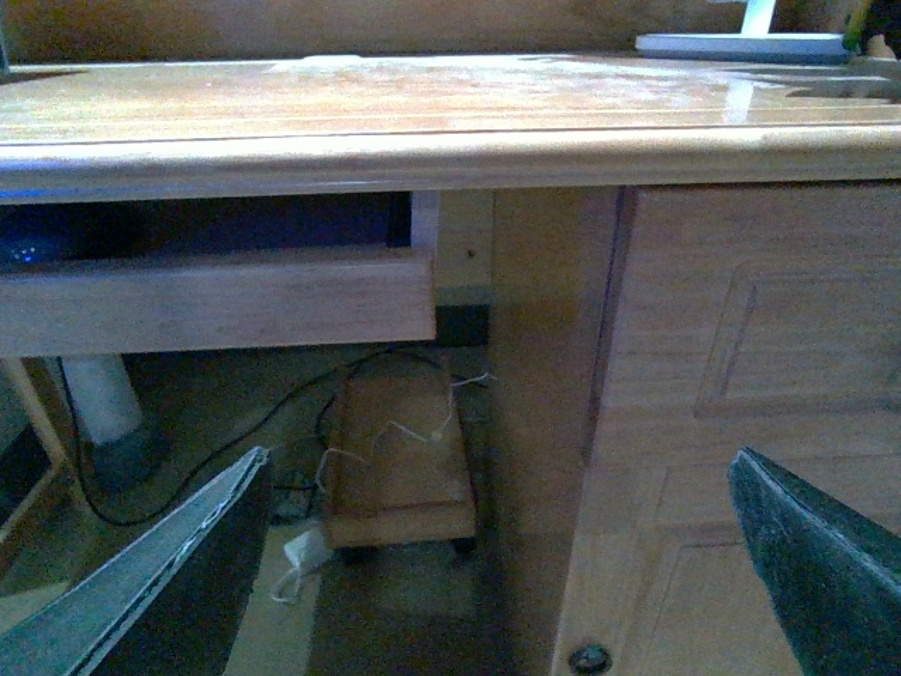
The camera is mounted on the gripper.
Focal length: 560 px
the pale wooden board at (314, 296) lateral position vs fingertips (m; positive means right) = -0.078
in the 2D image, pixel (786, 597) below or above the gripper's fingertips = below
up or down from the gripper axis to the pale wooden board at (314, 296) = down
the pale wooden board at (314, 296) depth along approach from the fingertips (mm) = 185
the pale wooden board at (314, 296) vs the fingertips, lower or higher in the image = higher
